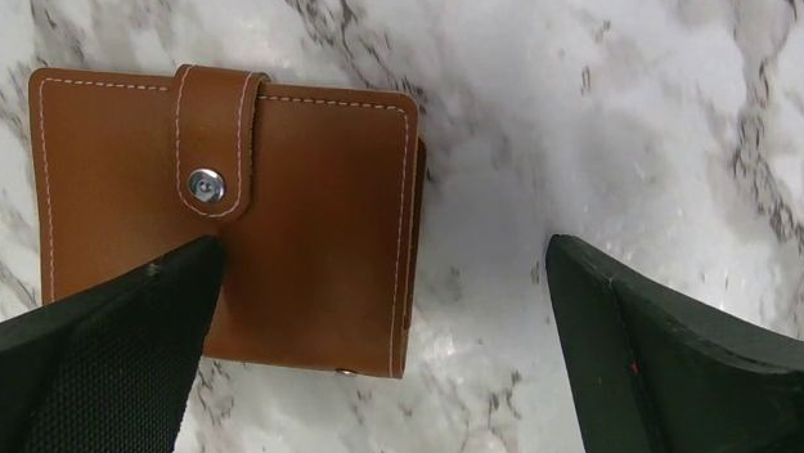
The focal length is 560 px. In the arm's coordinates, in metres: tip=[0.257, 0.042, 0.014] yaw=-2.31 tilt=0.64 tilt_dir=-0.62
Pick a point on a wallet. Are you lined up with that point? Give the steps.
Wallet: pixel (227, 155)
Going straight down, the gripper lands at: (384, 247)
Error right in the picture: about -0.038 m
Error up in the picture: about 0.027 m
Picture right, in the arm's axes = (cos(yaw), sin(yaw)) = (cos(-2.31), sin(-2.31)) = (-0.674, -0.739)
Picture up, in the arm's axes = (-sin(yaw), cos(yaw)) = (0.739, -0.674)
Move = error right * picture right + error up * picture up = -0.038 * (-0.674, -0.739) + 0.027 * (0.739, -0.674) = (0.046, 0.010) m
Goal = tip + move = (0.257, 0.042) + (0.046, 0.010) = (0.303, 0.052) m
Length of the move = sqrt(0.046^2 + 0.010^2) = 0.047 m
Lined up (within 0.02 m)? 0.047 >= 0.02, so no
